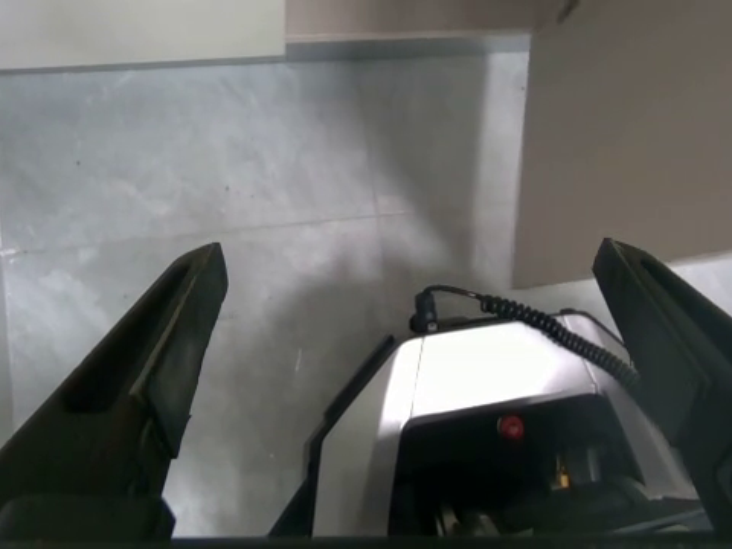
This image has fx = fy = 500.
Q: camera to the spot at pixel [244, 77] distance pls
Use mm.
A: 805 mm
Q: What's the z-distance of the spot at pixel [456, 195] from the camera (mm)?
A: 836 mm
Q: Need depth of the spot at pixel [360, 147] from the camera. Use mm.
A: 822 mm
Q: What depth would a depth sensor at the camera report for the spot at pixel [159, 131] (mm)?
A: 776 mm
